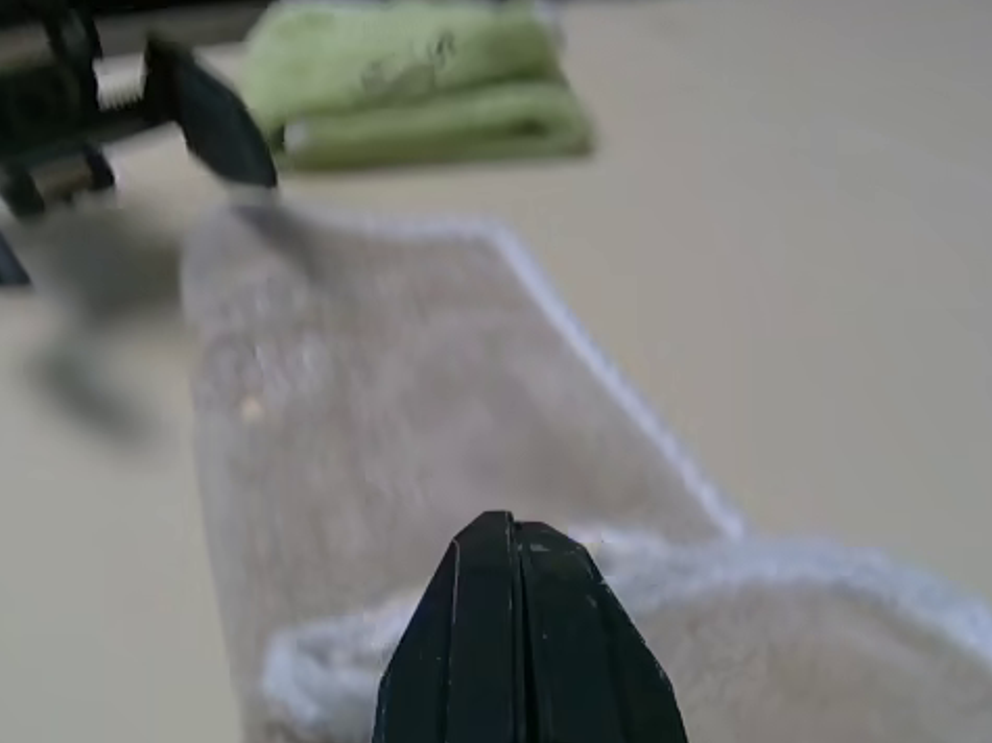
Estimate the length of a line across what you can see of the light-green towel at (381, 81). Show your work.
True span ~ 17.5 cm
Endpoints: (241, 81), (564, 81)
Span in pixels = 564 - 241 = 323 px
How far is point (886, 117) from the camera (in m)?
0.464
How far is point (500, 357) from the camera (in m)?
0.268
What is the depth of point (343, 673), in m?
0.150
